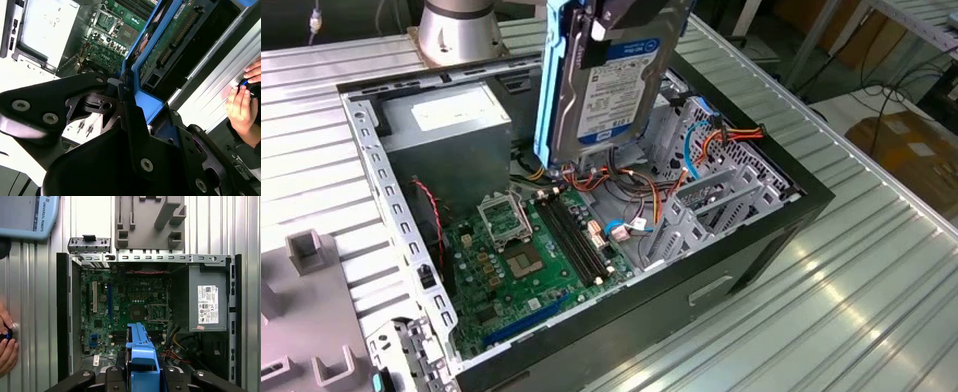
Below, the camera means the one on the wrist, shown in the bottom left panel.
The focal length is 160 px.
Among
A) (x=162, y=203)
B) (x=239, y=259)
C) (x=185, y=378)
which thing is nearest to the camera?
(x=185, y=378)

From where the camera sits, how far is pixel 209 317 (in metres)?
0.327

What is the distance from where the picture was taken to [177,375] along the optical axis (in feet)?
0.341

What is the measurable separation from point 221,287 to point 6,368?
1.899 feet

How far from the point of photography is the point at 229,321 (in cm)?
32.1

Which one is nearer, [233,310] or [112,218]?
[233,310]

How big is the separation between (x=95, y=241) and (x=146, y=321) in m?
0.252

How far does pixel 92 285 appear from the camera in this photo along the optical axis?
1.488 ft

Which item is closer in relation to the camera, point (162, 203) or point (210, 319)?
point (210, 319)

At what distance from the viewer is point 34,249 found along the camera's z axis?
0.465 meters

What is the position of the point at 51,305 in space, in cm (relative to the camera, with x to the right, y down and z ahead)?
(-23.0, 2.7, 46.9)

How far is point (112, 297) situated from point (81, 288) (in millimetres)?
91

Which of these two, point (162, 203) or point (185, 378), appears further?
point (162, 203)

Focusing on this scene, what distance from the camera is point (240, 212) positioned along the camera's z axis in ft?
1.632

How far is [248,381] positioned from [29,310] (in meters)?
0.703

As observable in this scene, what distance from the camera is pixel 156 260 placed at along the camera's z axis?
306 millimetres

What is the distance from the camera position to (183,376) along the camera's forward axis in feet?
0.340

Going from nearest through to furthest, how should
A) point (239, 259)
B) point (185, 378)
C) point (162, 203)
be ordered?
point (185, 378)
point (239, 259)
point (162, 203)

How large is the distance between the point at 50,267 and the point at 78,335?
8.44 inches

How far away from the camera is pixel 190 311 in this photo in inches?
12.83

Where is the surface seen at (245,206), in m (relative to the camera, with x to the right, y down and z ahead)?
(0.359, -0.280, 0.498)

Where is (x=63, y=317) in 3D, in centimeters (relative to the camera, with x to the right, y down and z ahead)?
(-12.4, 4.0, 30.0)

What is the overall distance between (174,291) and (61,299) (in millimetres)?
271
